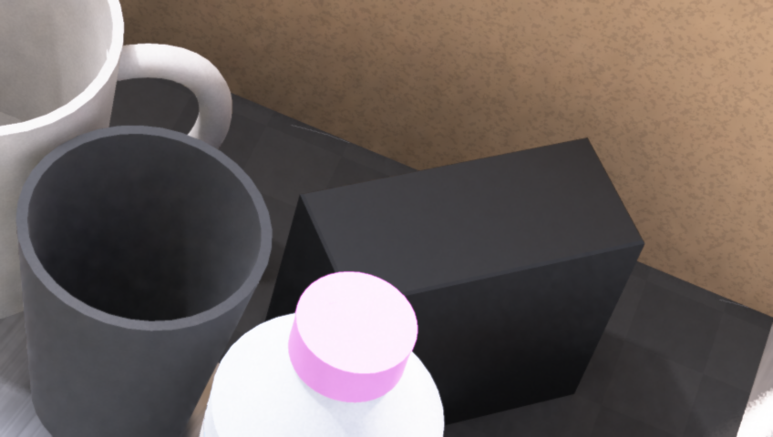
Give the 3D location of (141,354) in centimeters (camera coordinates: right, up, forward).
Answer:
(-6.5, -3.6, 63.7)

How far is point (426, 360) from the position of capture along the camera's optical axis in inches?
27.04

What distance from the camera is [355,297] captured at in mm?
587

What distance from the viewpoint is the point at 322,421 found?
1.927ft

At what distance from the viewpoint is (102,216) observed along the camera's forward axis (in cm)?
68.4

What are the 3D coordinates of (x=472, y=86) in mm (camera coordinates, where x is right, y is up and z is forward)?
(27, 41, 747)

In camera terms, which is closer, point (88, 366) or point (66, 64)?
point (88, 366)

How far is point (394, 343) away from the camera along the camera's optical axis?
581 millimetres

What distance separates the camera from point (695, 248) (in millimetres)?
766

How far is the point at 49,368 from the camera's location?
26.09 inches

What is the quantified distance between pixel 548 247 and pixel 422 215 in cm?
3.7

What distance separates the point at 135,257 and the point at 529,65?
13.5cm

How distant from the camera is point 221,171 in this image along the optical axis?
66.6cm

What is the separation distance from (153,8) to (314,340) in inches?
8.91

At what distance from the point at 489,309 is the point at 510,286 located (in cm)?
1.1

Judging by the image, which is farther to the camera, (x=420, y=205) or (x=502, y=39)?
(x=502, y=39)

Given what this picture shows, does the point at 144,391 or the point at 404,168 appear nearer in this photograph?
the point at 144,391
